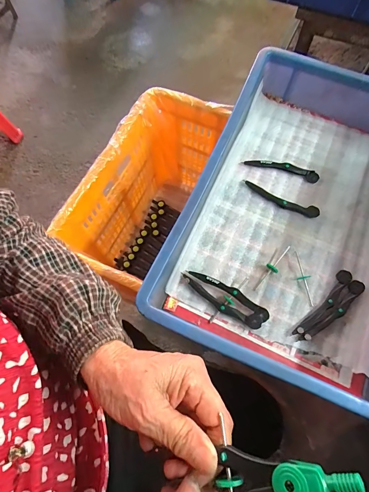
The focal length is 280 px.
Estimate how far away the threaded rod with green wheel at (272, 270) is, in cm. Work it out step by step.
Opposite edges: (290, 246), (254, 290)
Real size ≈ 7.6 cm
Apparent size = √((290 - 254)² + (290 - 246)²) = 57 px
Depth = focal length · real size / apparent size = 280 · 7.6 / 57 = 37.3 cm
